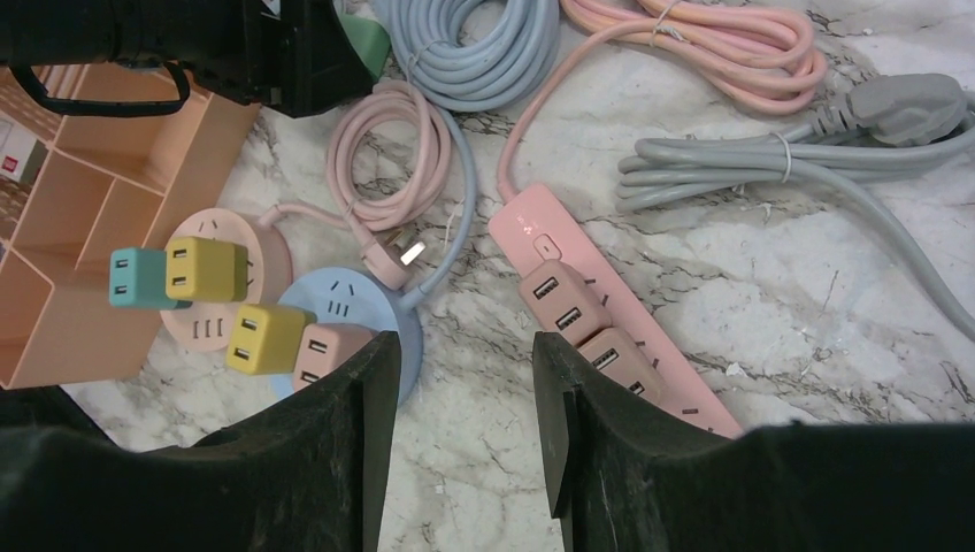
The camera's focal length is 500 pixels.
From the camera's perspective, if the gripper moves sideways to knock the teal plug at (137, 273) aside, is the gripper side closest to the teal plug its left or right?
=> left
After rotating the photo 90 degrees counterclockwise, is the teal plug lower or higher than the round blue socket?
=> lower
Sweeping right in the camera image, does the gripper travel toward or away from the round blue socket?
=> away from
